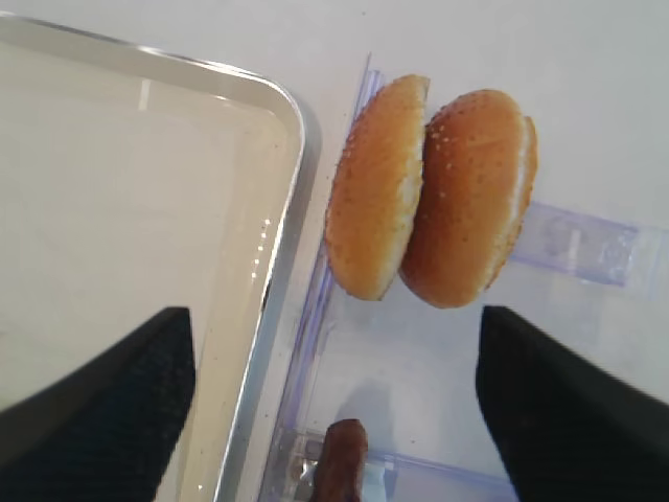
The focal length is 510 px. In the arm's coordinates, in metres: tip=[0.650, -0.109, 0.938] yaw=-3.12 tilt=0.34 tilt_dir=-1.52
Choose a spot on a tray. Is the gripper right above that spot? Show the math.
Tray: at (150, 162)
Spot straight below the gripper: (336, 290)
Gap right in the picture ≈ -0.098 m
Gap up in the picture ≈ 0.056 m
Picture right, in the arm's axes = (cos(yaw), sin(yaw)) = (cos(-3.12), sin(-3.12)) = (-1.000, -0.022)
Picture up, in the arm's axes = (-sin(yaw), cos(yaw)) = (0.022, -1.000)
Move = gap right × picture right + gap up × picture up = -0.098 × (-1.000, -0.022) + 0.056 × (0.022, -1.000) = (0.099, -0.054) m
Goal = tip + move = (0.650, -0.109) + (0.099, -0.054) = (0.749, -0.163) m
Distance to move = √(0.099² + (-0.054)²) = 0.113 m
Lined up (within 0.02 m)? 0.113 ≥ 0.02, so no
